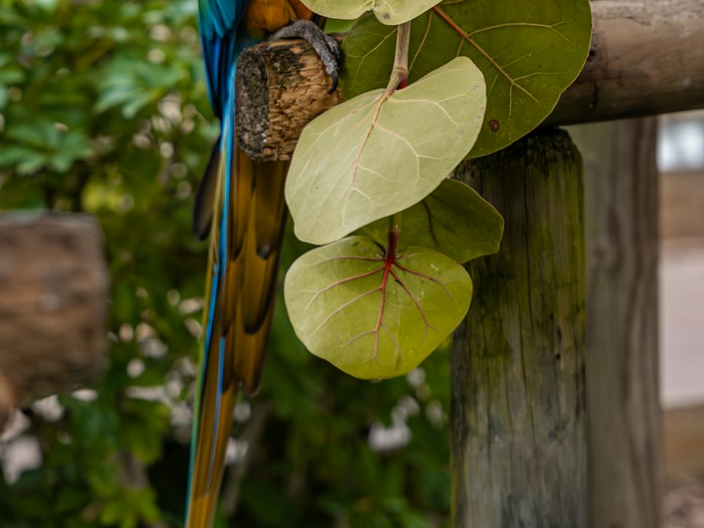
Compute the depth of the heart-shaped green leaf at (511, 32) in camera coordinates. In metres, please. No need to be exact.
1.13 metres
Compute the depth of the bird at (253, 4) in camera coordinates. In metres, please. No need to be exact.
1.41 metres
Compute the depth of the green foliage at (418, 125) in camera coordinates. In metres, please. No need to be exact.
1.06 metres
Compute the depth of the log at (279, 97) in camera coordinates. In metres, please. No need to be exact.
1.22 metres
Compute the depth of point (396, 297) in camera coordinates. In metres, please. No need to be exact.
1.13 metres
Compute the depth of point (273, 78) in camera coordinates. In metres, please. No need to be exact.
1.22 metres
